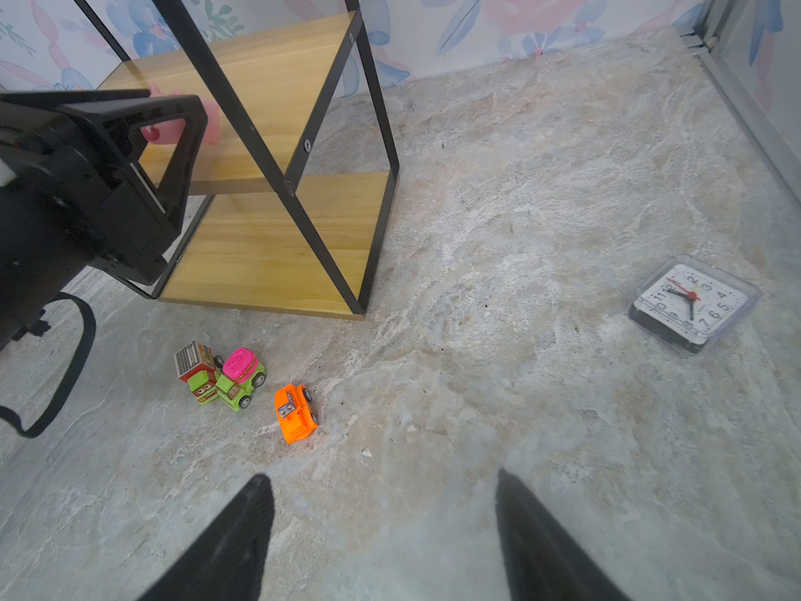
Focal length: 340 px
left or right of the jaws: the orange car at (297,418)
Left
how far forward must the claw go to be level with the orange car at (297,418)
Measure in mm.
157 mm
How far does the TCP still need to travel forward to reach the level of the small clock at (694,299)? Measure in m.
0.165 m
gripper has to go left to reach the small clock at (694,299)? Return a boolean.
False
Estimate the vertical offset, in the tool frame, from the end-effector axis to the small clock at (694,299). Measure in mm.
28 mm down
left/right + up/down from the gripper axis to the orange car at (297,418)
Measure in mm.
72 mm left / 131 mm down
